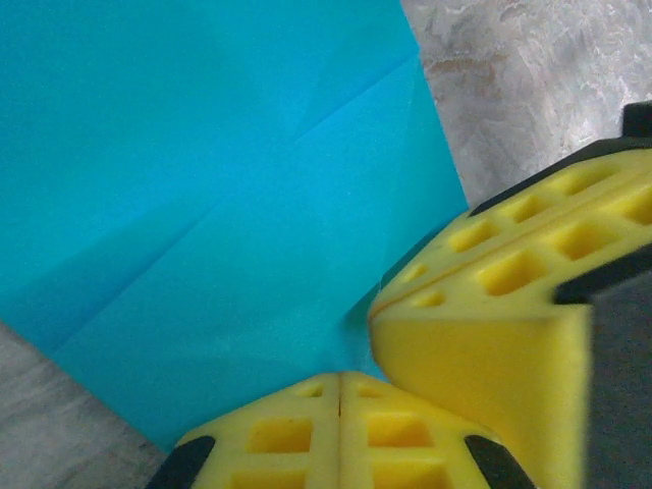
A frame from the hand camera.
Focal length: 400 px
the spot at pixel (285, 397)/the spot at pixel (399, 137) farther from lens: spot at pixel (399, 137)
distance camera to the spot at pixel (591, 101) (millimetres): 174
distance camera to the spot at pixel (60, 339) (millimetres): 58
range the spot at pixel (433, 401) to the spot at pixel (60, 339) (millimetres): 62
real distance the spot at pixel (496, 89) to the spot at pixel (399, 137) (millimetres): 49
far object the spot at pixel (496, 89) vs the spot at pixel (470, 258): spot at pixel (496, 89)
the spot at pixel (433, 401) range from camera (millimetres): 73
